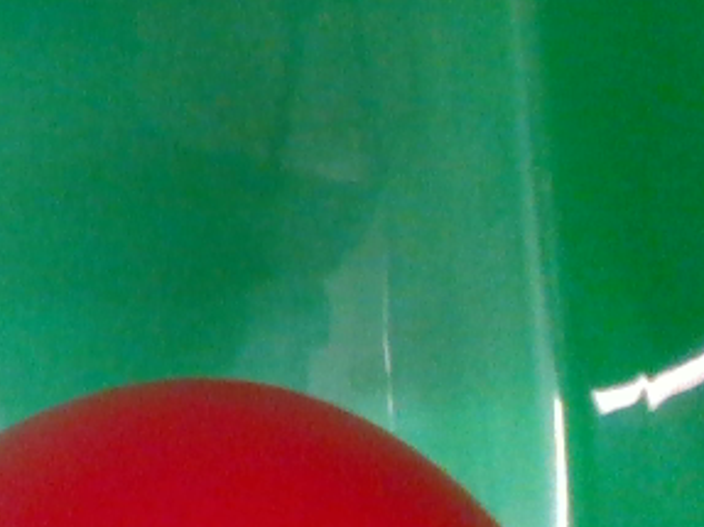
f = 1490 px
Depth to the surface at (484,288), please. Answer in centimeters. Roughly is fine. 23 centimeters
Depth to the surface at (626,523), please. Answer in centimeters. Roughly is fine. 23 centimeters
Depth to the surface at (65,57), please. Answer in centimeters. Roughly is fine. 21 centimeters
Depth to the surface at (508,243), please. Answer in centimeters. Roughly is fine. 23 centimeters
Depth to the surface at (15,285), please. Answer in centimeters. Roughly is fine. 21 centimeters
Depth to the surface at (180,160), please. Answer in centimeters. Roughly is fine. 22 centimeters
